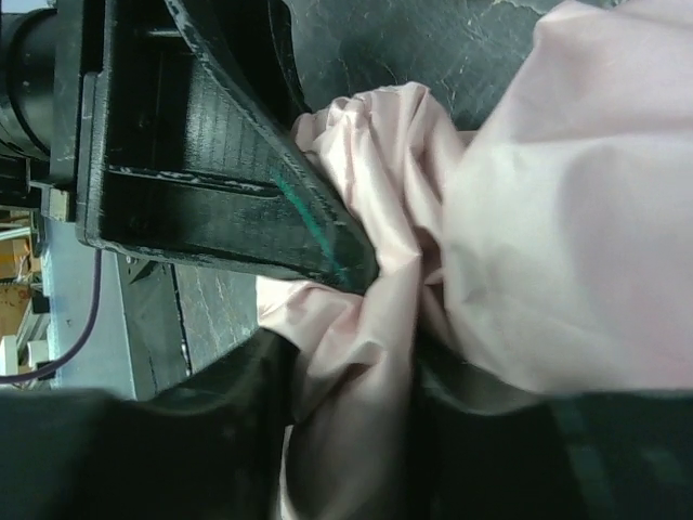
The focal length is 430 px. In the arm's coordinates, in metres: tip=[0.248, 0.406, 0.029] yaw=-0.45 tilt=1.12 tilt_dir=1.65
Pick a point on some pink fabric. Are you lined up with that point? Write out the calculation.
Pink fabric: pixel (554, 222)
Where the gripper would land, going straight down: (382, 306)
Offset right in the picture: about 0.075 m
Offset up in the picture: about 0.025 m
Picture right, in the arm's axes = (cos(yaw), sin(yaw)) = (cos(-0.45), sin(-0.45)) = (0.900, -0.435)
Picture up, in the arm's axes = (-sin(yaw), cos(yaw)) = (0.435, 0.900)
Move = offset right * picture right + offset up * picture up = 0.075 * (0.900, -0.435) + 0.025 * (0.435, 0.900) = (0.078, -0.010) m
Target = tip + move = (0.248, 0.406) + (0.078, -0.010) = (0.326, 0.396) m
Length of the move = sqrt(0.078^2 + (-0.010)^2) = 0.079 m
Lined up (within 0.02 m)? 0.079 >= 0.02, so no
